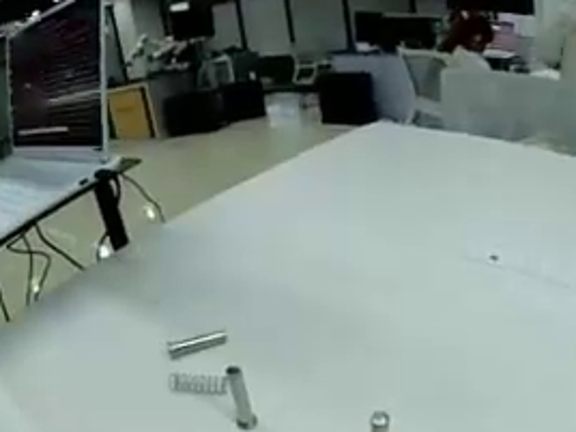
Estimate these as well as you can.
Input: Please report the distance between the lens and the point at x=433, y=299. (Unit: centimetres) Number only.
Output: 46.0
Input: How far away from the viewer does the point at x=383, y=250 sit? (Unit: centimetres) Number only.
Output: 56.8
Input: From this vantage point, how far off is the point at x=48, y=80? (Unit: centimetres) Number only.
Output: 61.4
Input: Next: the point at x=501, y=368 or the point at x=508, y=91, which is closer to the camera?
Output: point at x=501, y=368
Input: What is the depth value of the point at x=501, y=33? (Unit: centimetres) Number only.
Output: 288.9
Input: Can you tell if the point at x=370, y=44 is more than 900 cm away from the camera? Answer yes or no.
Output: No.
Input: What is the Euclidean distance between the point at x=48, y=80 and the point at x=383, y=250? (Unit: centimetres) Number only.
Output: 54.7
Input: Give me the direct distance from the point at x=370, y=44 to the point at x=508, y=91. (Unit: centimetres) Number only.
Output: 437.3
